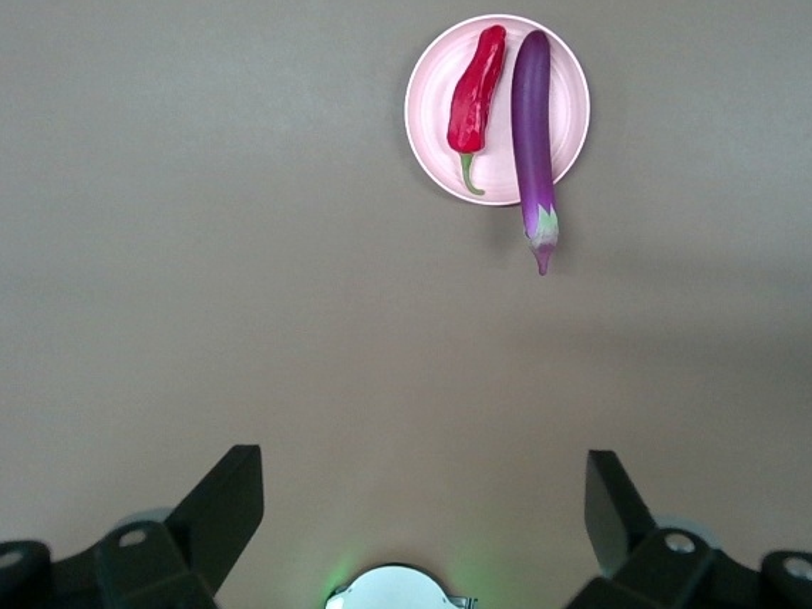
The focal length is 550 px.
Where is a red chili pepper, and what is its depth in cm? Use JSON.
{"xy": [475, 100], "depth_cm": 57.8}
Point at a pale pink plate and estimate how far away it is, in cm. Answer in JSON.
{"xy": [428, 103], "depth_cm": 60.3}
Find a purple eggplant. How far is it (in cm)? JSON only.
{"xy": [533, 127], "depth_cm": 56.8}
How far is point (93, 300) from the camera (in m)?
0.667
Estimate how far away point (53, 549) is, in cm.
73.7
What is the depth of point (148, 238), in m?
0.651
